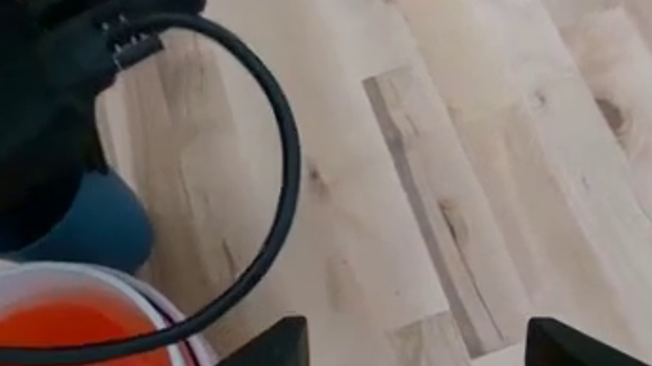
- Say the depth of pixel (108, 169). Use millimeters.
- 347 mm.
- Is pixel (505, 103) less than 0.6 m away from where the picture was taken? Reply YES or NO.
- YES.
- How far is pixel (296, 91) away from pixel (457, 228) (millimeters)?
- 147 mm.
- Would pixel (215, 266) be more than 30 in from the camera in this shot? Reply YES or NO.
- NO.
